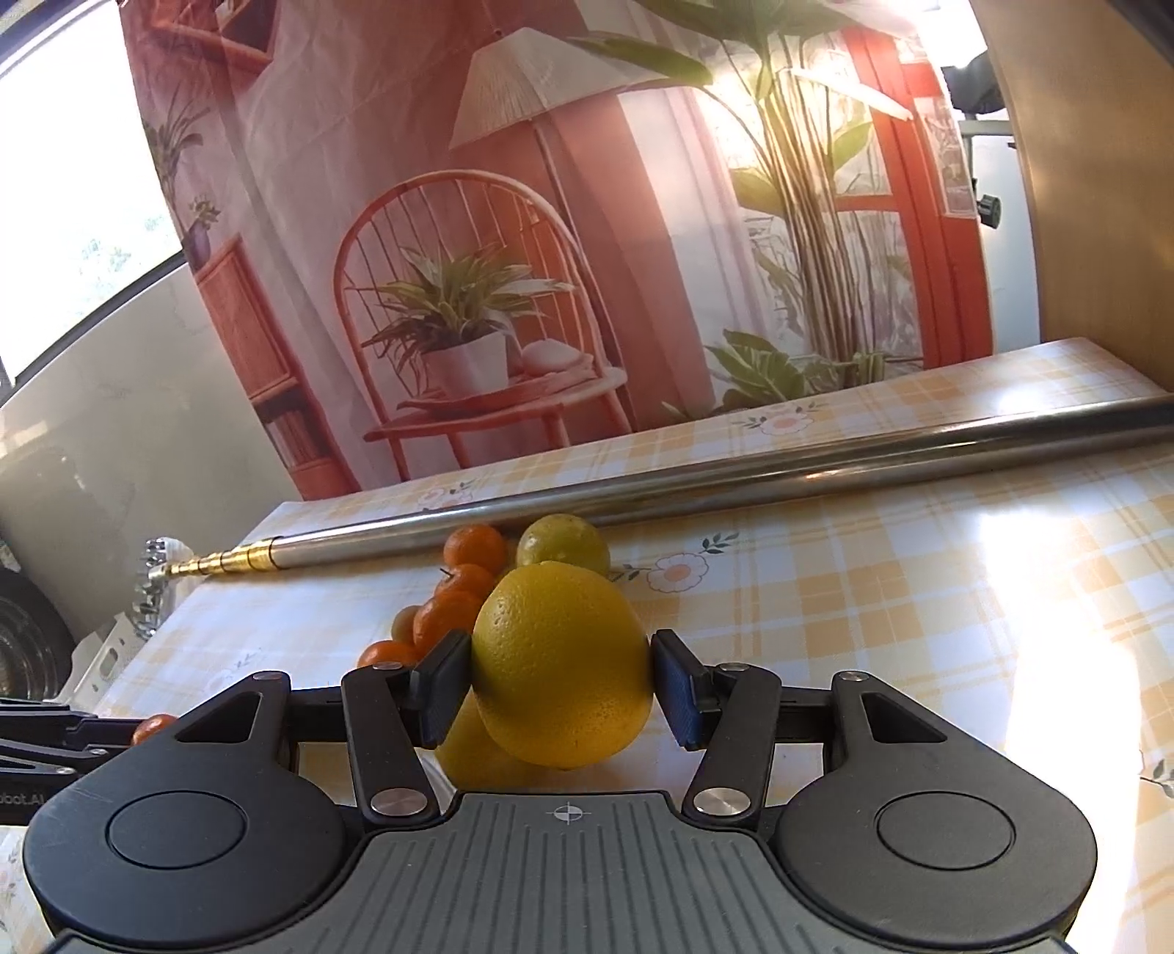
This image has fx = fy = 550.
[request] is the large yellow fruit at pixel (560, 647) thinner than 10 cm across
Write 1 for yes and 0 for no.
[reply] 1
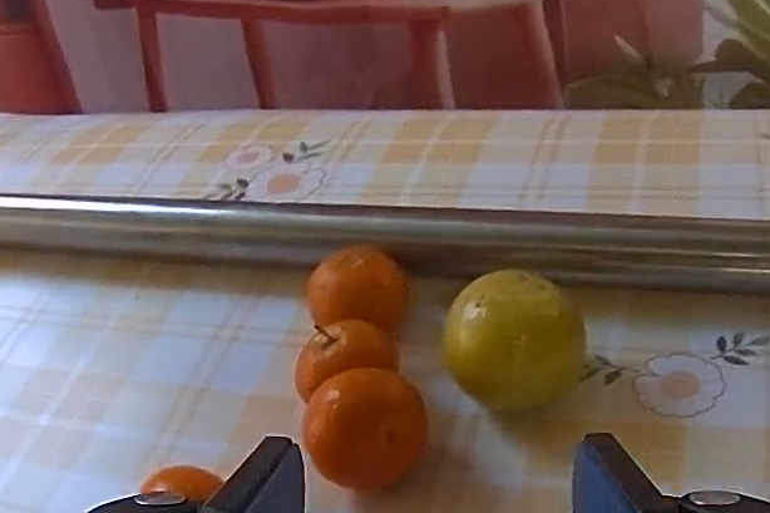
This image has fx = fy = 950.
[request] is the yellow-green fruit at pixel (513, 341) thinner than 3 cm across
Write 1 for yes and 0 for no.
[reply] 0
